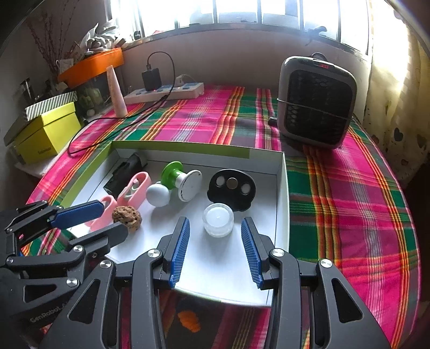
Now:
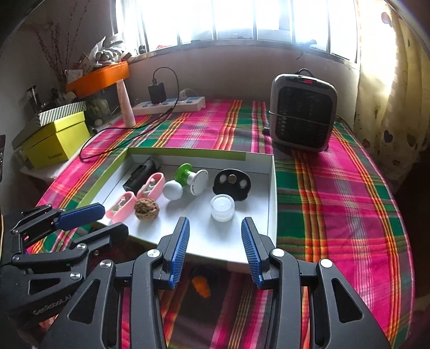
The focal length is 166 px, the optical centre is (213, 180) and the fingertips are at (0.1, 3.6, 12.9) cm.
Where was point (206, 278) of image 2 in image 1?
[195, 312]
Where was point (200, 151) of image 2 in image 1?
[193, 145]
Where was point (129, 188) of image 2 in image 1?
[109, 191]
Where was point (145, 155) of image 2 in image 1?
[131, 149]
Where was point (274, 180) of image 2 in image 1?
[285, 181]
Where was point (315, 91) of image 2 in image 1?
[333, 78]
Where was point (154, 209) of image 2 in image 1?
[134, 220]
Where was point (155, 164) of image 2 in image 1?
[140, 161]
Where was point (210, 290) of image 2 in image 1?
[199, 325]
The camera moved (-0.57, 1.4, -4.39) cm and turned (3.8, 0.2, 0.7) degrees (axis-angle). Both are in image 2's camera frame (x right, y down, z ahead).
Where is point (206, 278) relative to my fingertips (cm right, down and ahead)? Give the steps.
Same point in image 1: (195, 312)
Lens distortion: too large to triangulate
Depth by eye ≈ 12.4 cm
Right of the camera ≈ -0.6 cm
Down from the camera ≈ 8.4 cm
Offset = (right, down, depth) − fingertips = (-0.6, 8.4, 12.4) − (0.1, 3.6, 12.9) = (-0.7, 4.8, -0.5) cm
Between the fingers? no
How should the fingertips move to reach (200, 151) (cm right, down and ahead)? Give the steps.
Same point in image 1: (193, 145)
Lens distortion: small
Without the rotation = (193, 145) rotated by (-3.8, -0.2, -0.7) degrees = (192, 157)
Shift in x = 192 − 200 = -8 px, too small to triangulate
Depth by eye ≈ 23.1 cm
Right of the camera = (x − centre x) × depth ÷ focal length = (200 − 213) × 23.1 ÷ 166 = -1.8 cm
Down from the camera = (y − centre y) × depth ÷ focal length = (151 − 180) × 23.1 ÷ 166 = -4.0 cm
Offset = (right, down, depth) − fingertips = (-1.8, -4.0, 23.1) − (0.1, 3.6, 12.9) = (-1.9, -7.6, 10.2) cm
Between the fingers? no
